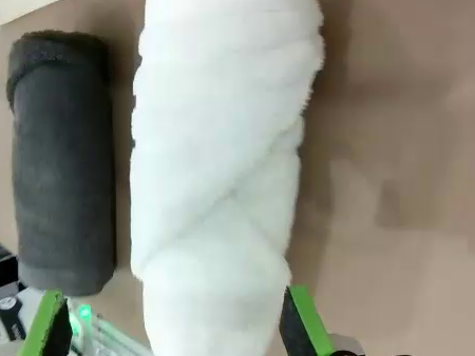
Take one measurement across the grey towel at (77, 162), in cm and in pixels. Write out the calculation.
Physical span ≈ 8.3 cm
Edge pixels: (12, 165), (115, 161)
Apparent span = √((115 − 12)² + (165 − 161)²) = 103 px
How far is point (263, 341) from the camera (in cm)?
20.0
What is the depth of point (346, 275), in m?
0.199
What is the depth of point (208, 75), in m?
0.149
